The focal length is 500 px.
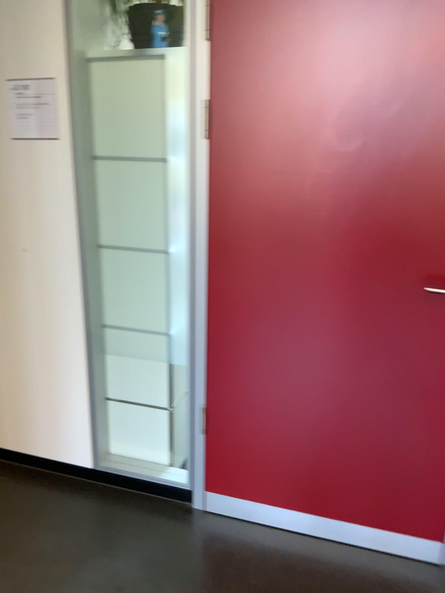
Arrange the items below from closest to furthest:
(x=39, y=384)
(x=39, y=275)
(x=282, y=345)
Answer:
1. (x=282, y=345)
2. (x=39, y=275)
3. (x=39, y=384)

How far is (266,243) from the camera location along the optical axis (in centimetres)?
173

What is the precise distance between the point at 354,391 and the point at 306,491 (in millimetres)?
480

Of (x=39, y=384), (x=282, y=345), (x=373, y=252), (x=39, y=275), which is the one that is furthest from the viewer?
(x=39, y=384)

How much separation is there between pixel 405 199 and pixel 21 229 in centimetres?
147

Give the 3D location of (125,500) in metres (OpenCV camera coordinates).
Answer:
(-0.42, 0.91, 2.15)

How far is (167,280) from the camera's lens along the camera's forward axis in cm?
202

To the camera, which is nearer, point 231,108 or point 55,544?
point 231,108

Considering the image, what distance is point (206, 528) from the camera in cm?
200

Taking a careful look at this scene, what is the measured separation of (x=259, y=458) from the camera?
6.44ft

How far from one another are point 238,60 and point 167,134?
0.39 m

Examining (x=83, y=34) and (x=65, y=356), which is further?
(x=65, y=356)

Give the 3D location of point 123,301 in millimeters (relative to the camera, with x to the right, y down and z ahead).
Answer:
(-413, 47, 2078)

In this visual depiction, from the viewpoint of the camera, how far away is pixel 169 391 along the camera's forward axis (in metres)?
2.18

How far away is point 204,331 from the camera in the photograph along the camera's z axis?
6.20ft

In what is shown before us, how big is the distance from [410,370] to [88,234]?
1.34 meters

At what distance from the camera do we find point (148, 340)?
2111 millimetres

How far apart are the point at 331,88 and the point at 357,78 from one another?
0.08m

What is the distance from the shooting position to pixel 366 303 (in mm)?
1672

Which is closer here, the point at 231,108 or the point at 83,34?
the point at 231,108

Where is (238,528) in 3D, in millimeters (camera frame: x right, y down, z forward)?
(69, 957, 1994)

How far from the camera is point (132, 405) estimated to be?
221 cm

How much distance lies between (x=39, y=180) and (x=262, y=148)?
2.94 feet
